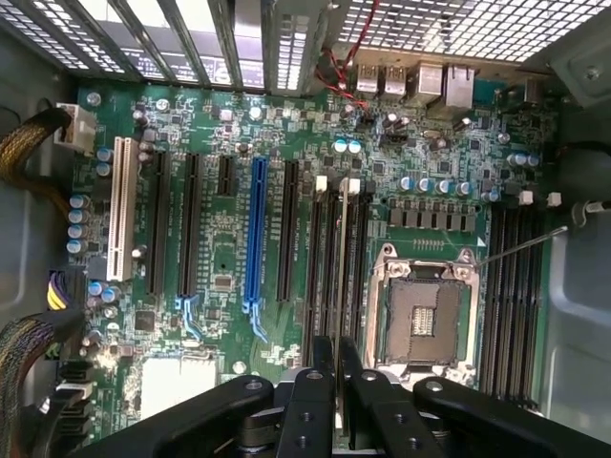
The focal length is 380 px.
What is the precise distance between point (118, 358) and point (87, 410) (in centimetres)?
3.6

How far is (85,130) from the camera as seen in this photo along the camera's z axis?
0.215 metres

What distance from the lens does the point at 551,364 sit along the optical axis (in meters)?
0.258

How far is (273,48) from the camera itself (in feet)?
0.588

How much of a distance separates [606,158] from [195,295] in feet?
0.866

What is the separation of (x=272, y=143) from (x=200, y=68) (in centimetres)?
6.1

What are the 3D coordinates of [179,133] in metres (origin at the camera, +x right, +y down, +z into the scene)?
(-0.079, -0.064, 0.238)

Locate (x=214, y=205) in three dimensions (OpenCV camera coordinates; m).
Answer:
(-0.058, -0.018, 0.241)

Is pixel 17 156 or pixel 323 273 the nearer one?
pixel 17 156

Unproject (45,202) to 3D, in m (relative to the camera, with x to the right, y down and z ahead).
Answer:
(-0.151, -0.018, 0.216)

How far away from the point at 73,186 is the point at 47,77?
0.207 feet

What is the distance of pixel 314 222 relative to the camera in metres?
0.243

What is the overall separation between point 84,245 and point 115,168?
0.053m

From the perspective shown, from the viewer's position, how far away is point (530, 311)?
0.839 feet

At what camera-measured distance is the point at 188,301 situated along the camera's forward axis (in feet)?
0.745

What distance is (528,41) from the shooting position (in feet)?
0.639

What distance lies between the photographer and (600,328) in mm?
223

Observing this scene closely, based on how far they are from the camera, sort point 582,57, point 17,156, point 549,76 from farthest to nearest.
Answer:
point 549,76 → point 582,57 → point 17,156

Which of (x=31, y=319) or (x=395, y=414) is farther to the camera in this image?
(x=31, y=319)

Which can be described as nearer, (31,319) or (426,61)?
(31,319)

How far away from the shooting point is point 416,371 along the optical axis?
0.252 m

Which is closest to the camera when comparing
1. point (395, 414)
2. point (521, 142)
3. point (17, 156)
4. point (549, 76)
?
point (395, 414)

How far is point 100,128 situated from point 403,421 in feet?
0.780
